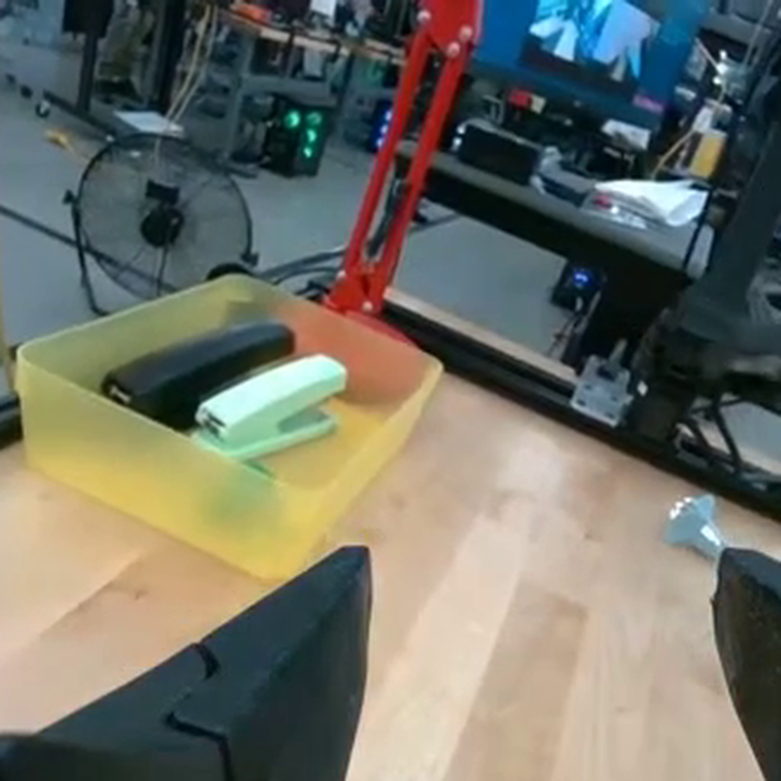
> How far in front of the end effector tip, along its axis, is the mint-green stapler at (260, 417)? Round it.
38 cm
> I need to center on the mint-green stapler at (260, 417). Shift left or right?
left
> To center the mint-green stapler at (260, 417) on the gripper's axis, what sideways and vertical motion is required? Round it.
left: 15 cm, down: 11 cm
